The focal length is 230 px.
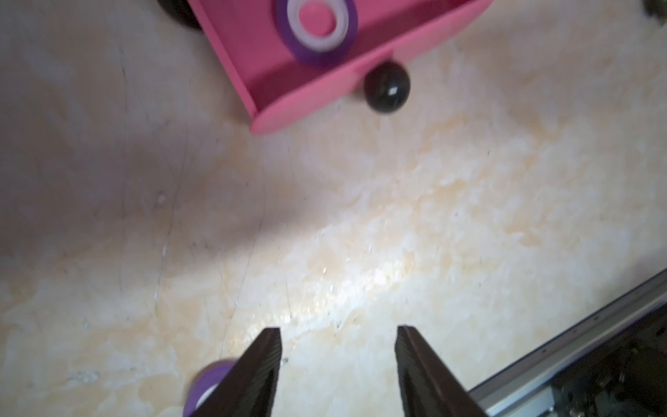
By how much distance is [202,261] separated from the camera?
6.51 inches

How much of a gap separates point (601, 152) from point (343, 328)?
12.31 inches

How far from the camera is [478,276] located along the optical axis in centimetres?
21.8

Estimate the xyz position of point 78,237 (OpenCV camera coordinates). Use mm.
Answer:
(-160, 17, 150)

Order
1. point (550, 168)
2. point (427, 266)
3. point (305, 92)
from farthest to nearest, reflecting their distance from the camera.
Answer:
point (550, 168) > point (427, 266) > point (305, 92)

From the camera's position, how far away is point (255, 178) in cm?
17.0

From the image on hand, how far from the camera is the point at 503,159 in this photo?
8.47 inches

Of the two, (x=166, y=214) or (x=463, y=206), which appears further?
(x=463, y=206)

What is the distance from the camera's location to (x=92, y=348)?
6.11 inches

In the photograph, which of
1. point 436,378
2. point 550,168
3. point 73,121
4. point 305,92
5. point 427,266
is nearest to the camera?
point 436,378

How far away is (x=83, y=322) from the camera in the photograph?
15.3 centimetres

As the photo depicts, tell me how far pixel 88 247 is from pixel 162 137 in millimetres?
80

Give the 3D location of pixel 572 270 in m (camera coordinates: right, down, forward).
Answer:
(0.250, 0.061, 0.243)

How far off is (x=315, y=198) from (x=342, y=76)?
0.267 ft

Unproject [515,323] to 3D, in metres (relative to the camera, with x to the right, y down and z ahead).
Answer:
(0.181, 0.107, 0.231)

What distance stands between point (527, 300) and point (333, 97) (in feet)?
0.85

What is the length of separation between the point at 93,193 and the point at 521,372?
1.267 ft

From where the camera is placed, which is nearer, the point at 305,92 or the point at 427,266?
the point at 305,92

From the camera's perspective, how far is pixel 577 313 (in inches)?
9.78

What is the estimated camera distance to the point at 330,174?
0.18m

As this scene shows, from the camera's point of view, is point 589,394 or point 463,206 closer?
point 463,206

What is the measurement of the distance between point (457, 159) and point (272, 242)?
0.17 m

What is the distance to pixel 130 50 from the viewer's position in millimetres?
149
